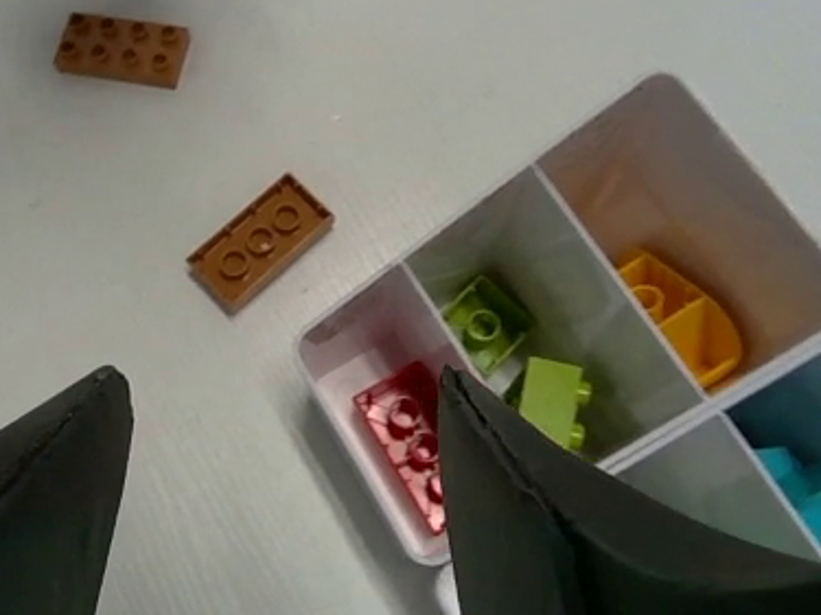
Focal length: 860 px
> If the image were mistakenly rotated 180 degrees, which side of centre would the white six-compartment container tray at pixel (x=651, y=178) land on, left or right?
Left.
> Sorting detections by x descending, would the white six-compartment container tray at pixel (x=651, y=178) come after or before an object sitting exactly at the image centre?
Before.
